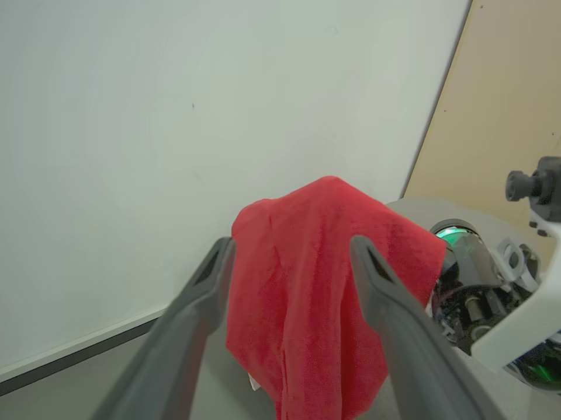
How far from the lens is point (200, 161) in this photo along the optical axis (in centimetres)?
68.8

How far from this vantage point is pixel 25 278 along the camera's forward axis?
20.21 inches

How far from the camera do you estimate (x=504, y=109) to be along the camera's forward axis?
1.08 metres

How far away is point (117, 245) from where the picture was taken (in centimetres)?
61.8

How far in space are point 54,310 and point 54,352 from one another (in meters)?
0.11

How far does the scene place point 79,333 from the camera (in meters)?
0.62

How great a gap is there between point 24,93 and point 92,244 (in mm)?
293

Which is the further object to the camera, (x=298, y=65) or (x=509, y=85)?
(x=509, y=85)

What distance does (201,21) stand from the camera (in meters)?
0.57

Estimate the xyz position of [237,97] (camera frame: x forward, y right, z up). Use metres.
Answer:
(0.696, -0.103, 0.270)

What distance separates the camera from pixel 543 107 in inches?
38.41

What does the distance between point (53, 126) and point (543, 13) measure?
1.53 meters

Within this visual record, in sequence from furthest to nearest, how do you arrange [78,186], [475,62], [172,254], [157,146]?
[475,62] → [172,254] → [157,146] → [78,186]

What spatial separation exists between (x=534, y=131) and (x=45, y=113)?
56.21 inches

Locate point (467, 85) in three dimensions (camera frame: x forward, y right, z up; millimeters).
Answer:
(1192, 796, 532)

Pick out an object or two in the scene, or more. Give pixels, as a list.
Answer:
- garment (314, 291)

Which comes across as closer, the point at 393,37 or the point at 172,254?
the point at 172,254

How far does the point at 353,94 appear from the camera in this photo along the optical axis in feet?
3.30
